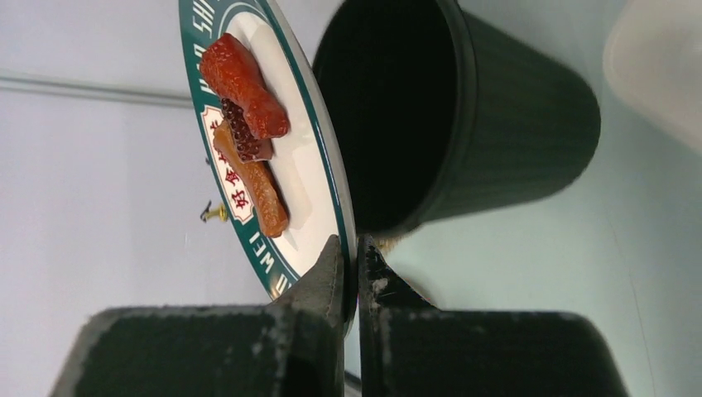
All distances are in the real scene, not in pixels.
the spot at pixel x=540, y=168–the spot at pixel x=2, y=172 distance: 89.1 cm
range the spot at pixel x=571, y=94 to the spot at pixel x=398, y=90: 19.3 cm
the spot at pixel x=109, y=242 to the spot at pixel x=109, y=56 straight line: 39.7 cm
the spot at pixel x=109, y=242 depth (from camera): 73.9 cm
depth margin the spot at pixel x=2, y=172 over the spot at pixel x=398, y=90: 20.2 cm
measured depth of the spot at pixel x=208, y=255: 84.6 cm
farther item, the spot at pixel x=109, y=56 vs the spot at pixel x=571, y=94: the spot at pixel x=109, y=56
